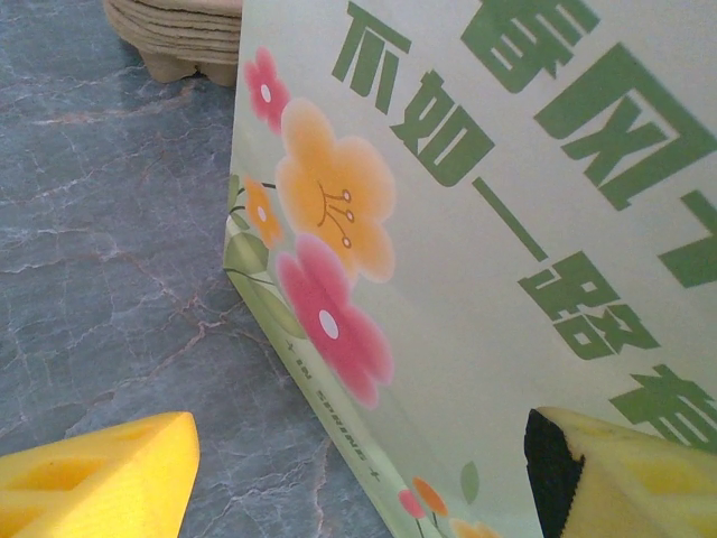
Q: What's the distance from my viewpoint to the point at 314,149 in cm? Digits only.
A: 13.4
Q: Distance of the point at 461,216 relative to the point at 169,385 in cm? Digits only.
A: 19.0
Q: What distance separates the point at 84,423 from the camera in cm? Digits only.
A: 20.8
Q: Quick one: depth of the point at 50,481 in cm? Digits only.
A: 7.2
